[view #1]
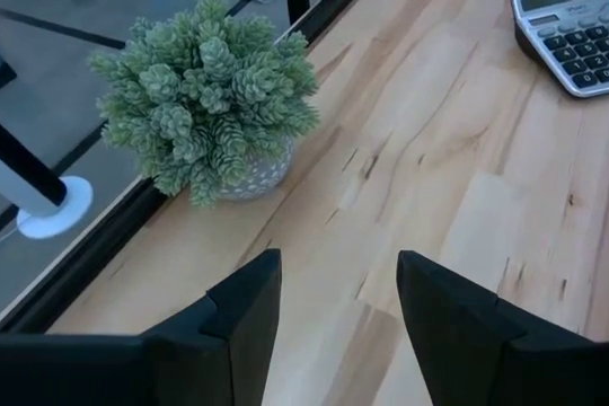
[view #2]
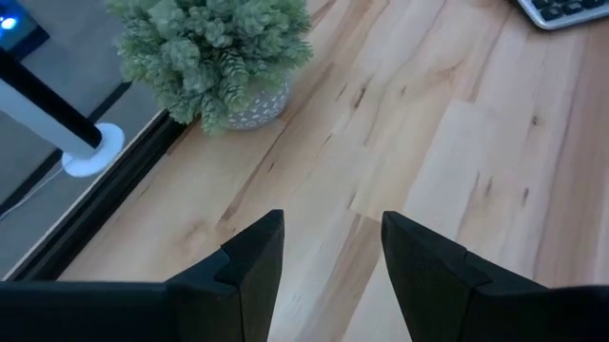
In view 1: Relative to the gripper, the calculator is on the right.
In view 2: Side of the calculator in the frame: right.
